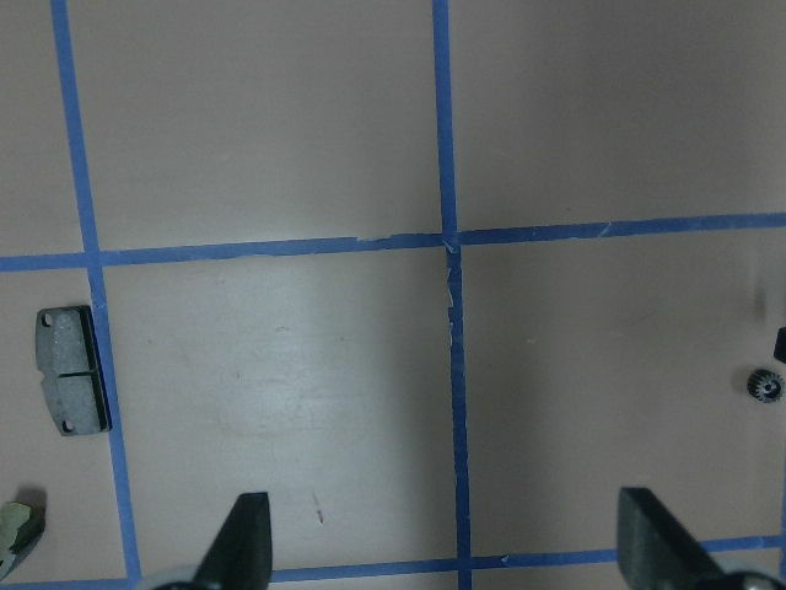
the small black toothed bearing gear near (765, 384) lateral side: right
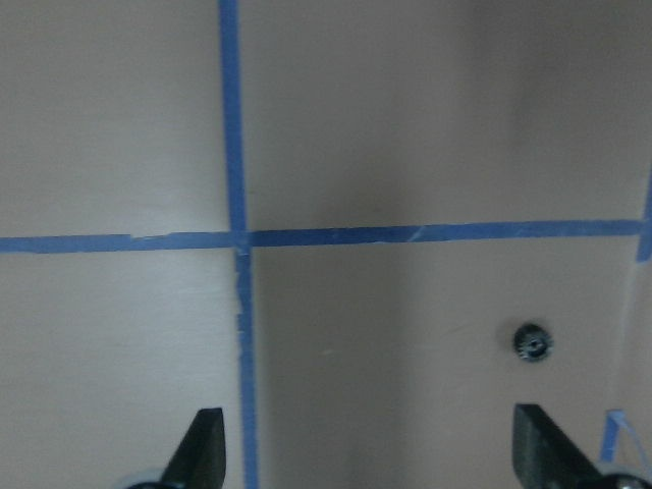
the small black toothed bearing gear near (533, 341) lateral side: right
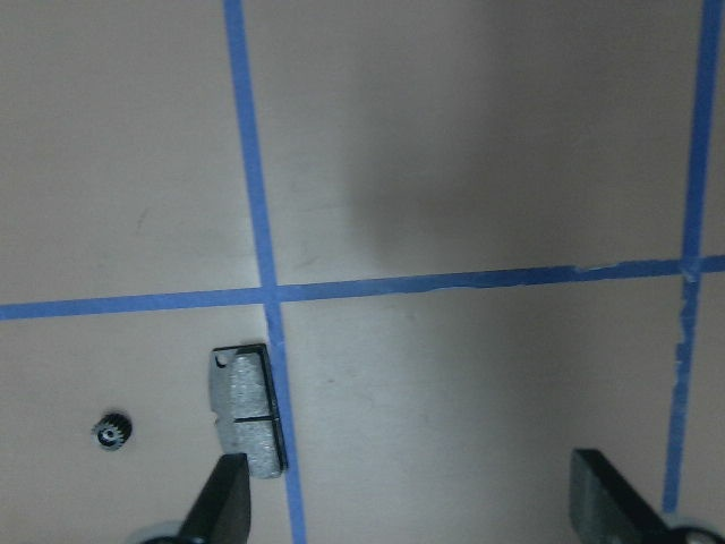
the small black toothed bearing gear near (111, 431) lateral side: left
